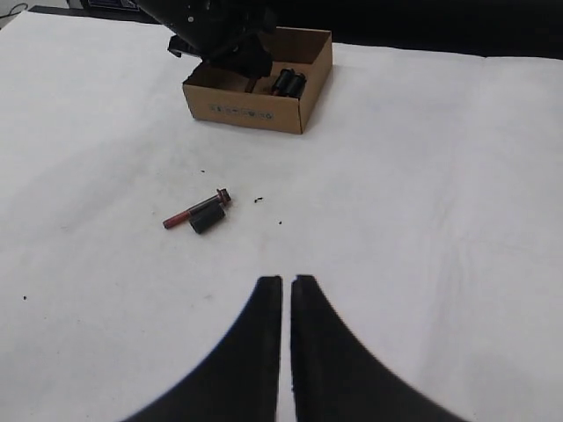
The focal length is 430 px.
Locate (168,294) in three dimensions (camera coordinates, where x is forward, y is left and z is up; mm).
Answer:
(392, 106, -94)

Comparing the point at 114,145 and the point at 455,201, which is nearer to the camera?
the point at 455,201

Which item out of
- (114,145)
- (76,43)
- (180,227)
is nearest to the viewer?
(180,227)

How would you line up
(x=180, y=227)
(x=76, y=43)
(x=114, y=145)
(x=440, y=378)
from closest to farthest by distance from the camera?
(x=440, y=378) < (x=180, y=227) < (x=114, y=145) < (x=76, y=43)

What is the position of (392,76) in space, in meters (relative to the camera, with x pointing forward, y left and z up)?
(0.560, -0.139, 0.150)

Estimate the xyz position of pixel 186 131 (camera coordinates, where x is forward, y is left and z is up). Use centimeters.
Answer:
(53.7, 12.3, 7.5)

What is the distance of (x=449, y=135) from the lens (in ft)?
1.570

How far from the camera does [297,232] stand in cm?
41.9

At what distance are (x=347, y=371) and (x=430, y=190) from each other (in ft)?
1.262

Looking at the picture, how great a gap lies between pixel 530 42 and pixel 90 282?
24.25 inches

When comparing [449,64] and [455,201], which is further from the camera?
[449,64]

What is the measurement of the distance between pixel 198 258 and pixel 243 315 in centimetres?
33.0

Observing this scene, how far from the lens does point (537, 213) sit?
1.316 ft

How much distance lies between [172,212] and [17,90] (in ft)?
1.240

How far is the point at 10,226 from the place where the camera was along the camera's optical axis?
0.469m

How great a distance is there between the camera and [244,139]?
51.5 centimetres

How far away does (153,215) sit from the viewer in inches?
17.92

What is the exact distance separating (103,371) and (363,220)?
0.861 feet

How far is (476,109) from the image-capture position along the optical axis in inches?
19.70

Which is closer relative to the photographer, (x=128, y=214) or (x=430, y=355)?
(x=430, y=355)

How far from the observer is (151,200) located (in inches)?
18.48

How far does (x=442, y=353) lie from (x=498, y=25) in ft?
1.518

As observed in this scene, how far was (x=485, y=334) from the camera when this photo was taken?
33.6 centimetres
